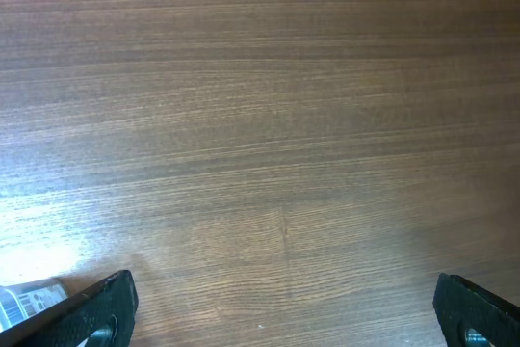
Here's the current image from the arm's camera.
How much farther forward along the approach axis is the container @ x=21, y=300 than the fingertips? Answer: 9.6 centimeters
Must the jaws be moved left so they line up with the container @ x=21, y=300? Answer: yes
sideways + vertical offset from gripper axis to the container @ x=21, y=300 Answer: left by 20.2 centimeters, down by 11.0 centimeters
